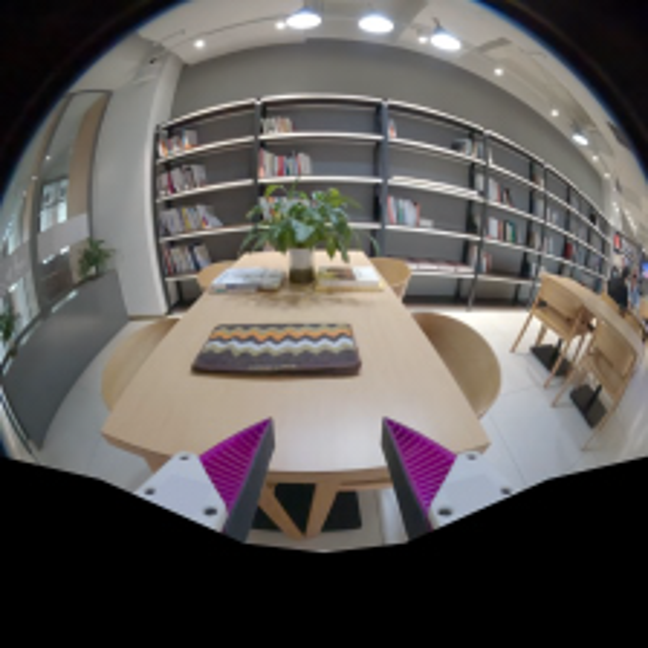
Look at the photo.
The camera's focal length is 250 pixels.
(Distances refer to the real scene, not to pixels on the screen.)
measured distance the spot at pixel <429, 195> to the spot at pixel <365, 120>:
99 centimeters.
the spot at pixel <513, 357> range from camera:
171 centimeters.
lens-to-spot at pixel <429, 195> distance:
215 centimeters.
